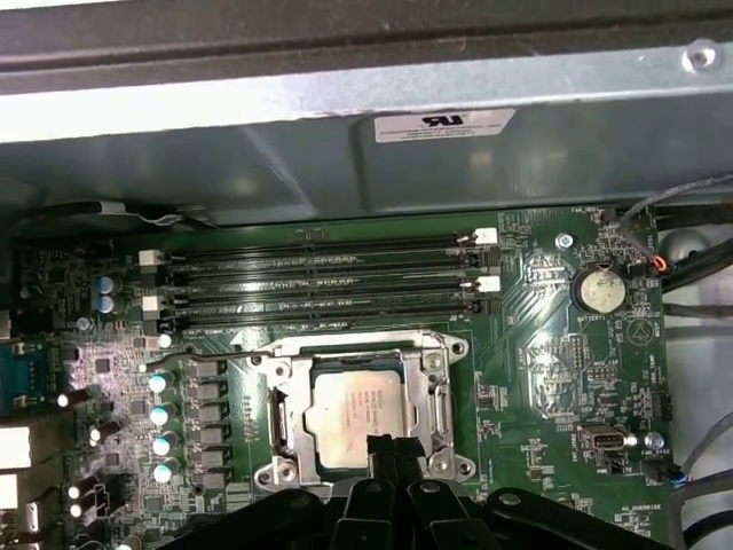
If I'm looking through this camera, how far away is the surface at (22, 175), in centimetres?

13.2 cm

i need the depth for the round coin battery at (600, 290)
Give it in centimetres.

20.3 cm

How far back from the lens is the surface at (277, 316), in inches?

8.3 in

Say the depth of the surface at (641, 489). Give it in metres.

0.208 m

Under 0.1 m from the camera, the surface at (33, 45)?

Yep

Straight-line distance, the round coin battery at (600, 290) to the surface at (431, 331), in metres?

0.079 m

